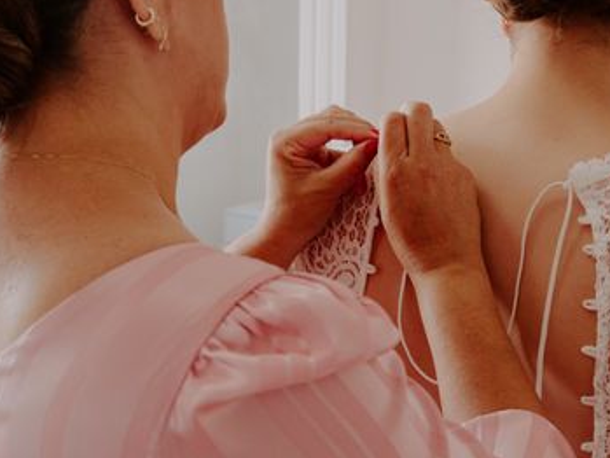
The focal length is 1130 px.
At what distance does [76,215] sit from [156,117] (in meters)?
0.12

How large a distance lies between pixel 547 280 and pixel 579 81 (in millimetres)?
191

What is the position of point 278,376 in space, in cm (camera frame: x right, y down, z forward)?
(-1, 8, 63)

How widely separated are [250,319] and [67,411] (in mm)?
119

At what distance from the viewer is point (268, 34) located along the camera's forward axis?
2145 mm

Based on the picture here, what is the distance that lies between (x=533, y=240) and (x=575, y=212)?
0.05 metres

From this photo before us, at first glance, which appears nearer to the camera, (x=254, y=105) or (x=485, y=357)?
(x=485, y=357)

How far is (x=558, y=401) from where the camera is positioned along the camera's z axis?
1.02 m

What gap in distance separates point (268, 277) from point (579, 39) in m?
0.51

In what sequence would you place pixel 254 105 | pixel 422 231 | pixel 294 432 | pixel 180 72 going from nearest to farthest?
pixel 294 432, pixel 180 72, pixel 422 231, pixel 254 105

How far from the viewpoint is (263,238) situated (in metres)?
1.14

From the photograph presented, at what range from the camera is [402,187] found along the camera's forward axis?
0.99 metres

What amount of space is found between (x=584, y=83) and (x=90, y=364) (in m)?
0.59

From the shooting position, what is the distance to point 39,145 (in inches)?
29.9

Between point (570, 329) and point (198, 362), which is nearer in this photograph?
point (198, 362)

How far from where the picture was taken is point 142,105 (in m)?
0.79

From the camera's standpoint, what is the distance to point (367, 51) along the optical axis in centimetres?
221

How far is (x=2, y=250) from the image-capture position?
2.39 ft

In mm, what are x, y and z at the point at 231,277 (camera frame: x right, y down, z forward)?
(-44, 29, 677)

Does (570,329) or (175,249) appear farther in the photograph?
(570,329)

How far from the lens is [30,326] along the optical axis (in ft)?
2.25

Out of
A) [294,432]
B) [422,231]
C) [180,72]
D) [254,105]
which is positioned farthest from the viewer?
[254,105]

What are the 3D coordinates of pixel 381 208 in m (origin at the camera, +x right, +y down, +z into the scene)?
(0.07, -0.02, 1.01)
